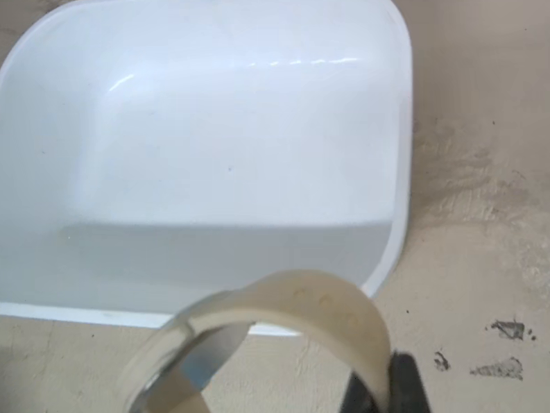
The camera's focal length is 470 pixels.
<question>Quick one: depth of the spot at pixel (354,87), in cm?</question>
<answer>28.3 cm.</answer>
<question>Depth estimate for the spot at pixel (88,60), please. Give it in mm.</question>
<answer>333 mm.</answer>
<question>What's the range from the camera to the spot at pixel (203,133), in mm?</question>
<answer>323 mm.</answer>
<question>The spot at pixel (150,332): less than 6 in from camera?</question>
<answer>No.</answer>
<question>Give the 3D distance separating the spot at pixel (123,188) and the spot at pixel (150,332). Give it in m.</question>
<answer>0.088 m.</answer>
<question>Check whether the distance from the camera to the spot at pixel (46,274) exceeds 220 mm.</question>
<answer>Yes.</answer>
